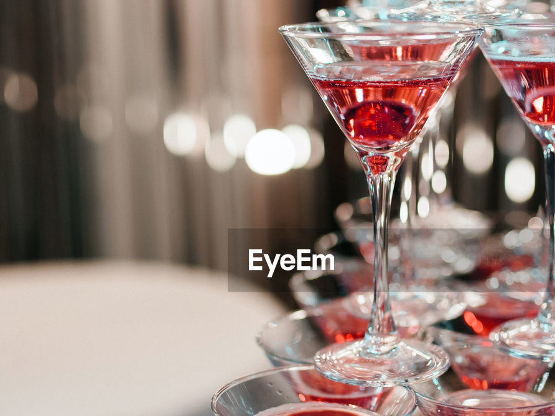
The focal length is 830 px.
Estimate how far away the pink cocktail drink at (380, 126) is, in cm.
56.4
